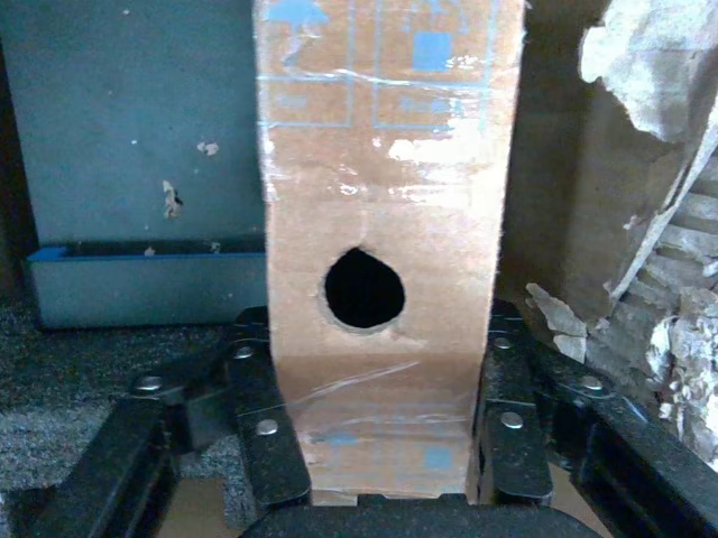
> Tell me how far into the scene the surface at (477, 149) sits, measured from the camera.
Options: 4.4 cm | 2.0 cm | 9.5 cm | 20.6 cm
9.5 cm
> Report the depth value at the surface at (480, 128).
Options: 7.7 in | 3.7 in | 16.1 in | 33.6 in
3.7 in
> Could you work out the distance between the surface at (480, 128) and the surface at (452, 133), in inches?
0.2 in
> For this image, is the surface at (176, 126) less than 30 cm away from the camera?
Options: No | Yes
Yes
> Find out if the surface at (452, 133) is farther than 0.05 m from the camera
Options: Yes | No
Yes
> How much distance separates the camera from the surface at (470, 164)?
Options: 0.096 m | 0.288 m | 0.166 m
0.096 m
